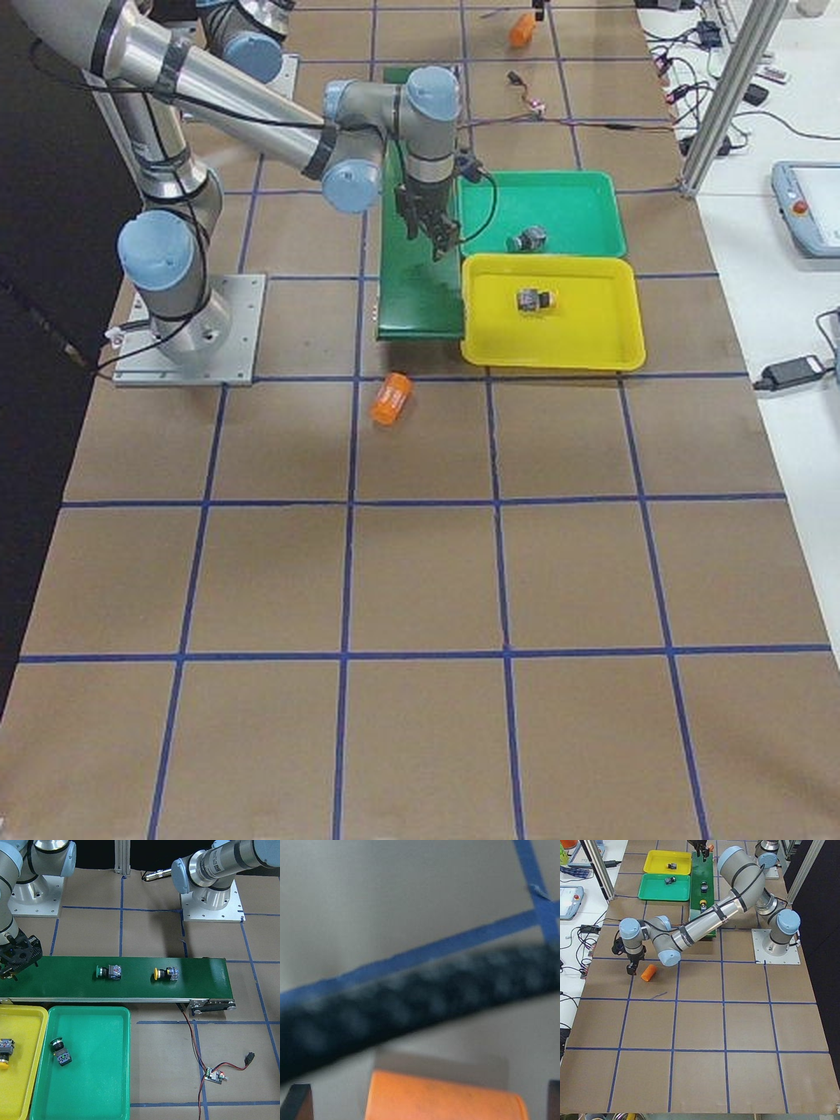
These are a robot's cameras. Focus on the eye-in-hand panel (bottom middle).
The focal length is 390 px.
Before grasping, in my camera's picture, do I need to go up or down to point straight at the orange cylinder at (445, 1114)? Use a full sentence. Aiming the end effector at the orange cylinder at (445, 1114) requires, in the camera image, a move down.
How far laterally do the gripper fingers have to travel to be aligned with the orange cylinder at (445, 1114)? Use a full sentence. Taken left-right from the claw, the orange cylinder at (445, 1114) is located 1.1 cm to the right.
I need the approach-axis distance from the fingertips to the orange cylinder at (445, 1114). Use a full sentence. The along-axis distance from the fingertips to the orange cylinder at (445, 1114) works out to 2.6 cm.
